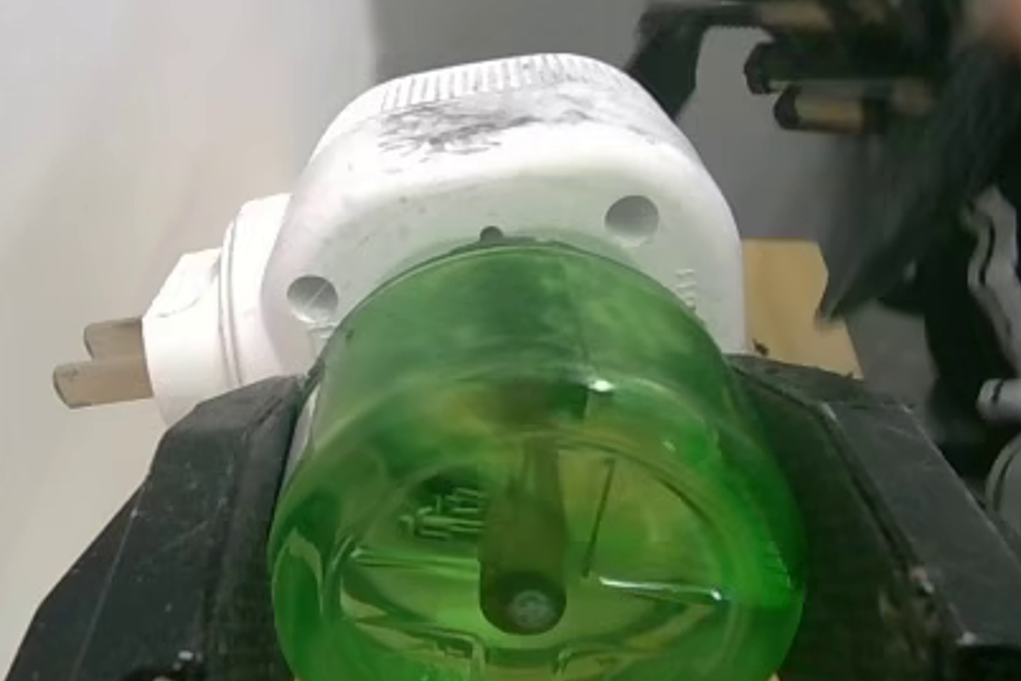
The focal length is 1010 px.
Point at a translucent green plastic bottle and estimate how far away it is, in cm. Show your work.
Location: (534, 542)
Endpoints: (295, 452), (802, 594)
Apparent size = √((802 - 295)² + (594 - 452)²) = 527 px
Physical size ≈ 4.0 cm
Distance = focal length · physical size / apparent size = 1010 · 4.0 / 527 = 7.7 cm
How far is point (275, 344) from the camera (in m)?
0.11
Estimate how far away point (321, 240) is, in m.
0.10
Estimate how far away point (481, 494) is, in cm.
7.6
